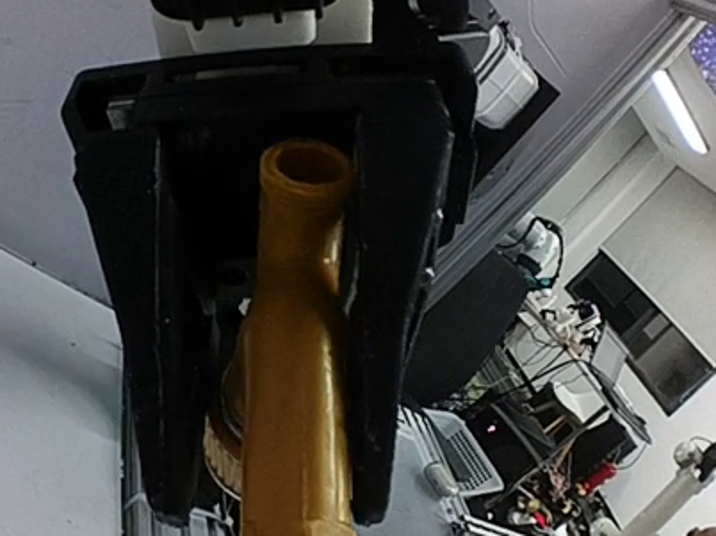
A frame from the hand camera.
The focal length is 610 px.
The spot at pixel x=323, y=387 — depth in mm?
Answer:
103
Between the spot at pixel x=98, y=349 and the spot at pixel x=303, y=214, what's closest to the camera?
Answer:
spot at pixel x=303, y=214
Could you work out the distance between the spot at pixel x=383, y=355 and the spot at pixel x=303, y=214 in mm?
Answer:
31
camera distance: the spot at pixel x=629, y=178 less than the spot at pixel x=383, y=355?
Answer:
No
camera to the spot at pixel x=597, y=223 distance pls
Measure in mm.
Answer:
5321
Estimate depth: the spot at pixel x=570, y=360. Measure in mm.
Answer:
2552
